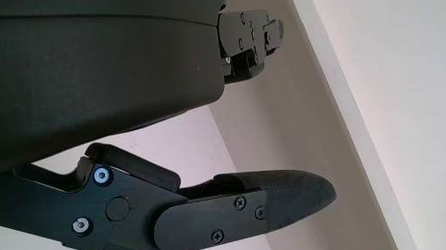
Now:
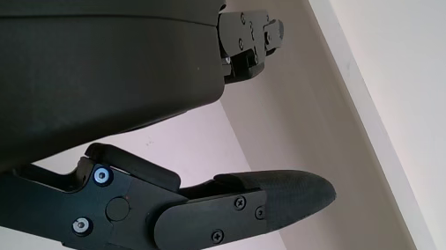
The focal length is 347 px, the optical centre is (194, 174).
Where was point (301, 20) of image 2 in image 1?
[289, 27]
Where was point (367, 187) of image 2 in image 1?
[352, 193]
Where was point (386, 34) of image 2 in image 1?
[372, 43]
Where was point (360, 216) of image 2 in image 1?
[345, 221]
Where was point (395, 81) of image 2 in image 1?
[380, 89]
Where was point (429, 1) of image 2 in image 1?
[413, 12]
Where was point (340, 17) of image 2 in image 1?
[327, 25]
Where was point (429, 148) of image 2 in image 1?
[413, 155]
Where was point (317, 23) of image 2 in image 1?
[305, 30]
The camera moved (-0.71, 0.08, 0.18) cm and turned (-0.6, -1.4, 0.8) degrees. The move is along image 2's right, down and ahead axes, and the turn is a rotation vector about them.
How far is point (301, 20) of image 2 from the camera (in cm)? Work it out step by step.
Match in image 1: (289, 27)
Lens distortion: small
With the camera's turn undone = (289, 27) rotated by (0.6, 1.4, -0.8) degrees = (297, 20)
Disparity in x = 297 - 301 = -4 px, too small to triangulate
Estimated depth: about 55.6 cm
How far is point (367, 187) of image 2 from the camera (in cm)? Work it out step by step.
Match in image 1: (352, 193)
Lens distortion: small
With the camera's turn undone = (352, 193) rotated by (0.6, 1.4, -0.8) degrees = (363, 187)
Disparity in x = 363 - 367 = -4 px, too small to triangulate
Estimated depth: about 58.1 cm
